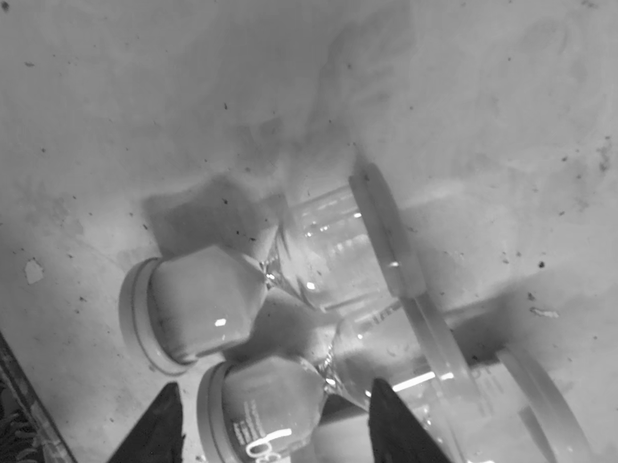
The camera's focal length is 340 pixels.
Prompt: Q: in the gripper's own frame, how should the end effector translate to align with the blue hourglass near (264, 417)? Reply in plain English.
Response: Shift it 0.1 cm left and 4.5 cm down.

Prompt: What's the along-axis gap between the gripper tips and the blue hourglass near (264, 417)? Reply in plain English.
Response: 2.2 cm.

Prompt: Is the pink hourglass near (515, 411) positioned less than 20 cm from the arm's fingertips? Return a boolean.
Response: true

